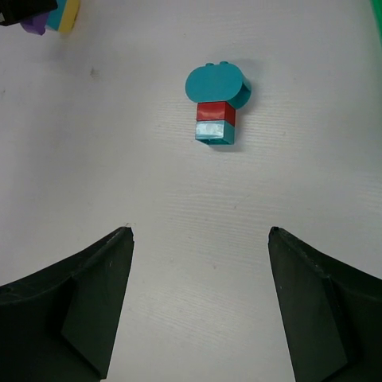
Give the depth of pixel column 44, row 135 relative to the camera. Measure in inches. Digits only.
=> 18.4
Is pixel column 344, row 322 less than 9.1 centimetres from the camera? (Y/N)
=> Y.
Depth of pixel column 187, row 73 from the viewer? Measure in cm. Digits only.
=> 36.4
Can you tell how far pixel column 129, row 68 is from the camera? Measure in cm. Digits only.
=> 40.3
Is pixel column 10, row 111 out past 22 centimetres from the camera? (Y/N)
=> Y.
